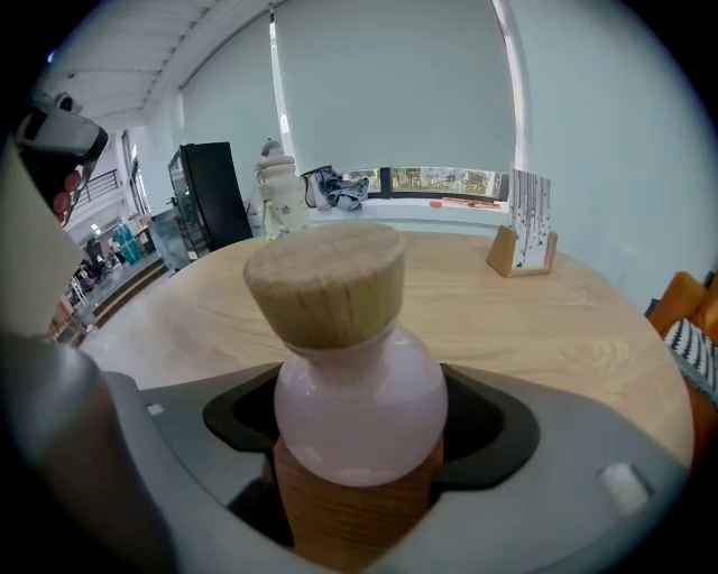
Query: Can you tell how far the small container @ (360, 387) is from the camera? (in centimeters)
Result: The camera is 6.5cm from the small container @ (360, 387).
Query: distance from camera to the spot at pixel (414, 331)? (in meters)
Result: That's 0.130m.
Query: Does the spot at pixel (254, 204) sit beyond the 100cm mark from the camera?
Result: yes
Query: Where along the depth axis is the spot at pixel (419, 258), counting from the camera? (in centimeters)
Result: 23.4cm or so.
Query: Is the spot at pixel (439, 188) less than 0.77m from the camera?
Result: no
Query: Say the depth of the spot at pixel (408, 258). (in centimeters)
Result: Roughly 23.5cm.
